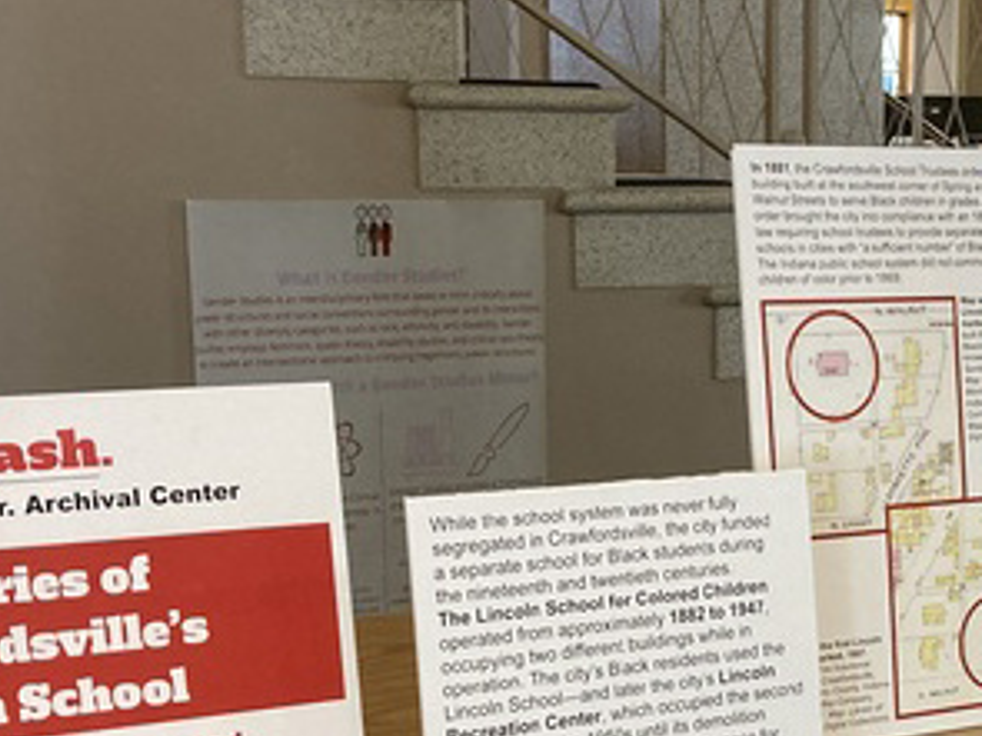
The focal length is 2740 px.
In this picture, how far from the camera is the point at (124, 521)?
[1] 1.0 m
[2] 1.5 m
[2]
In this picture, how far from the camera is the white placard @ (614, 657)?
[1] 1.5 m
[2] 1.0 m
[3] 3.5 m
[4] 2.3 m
[1]
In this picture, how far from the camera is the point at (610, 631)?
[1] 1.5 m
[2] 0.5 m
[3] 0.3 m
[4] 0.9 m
[1]
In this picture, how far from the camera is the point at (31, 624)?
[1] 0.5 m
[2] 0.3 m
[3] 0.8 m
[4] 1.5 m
[4]
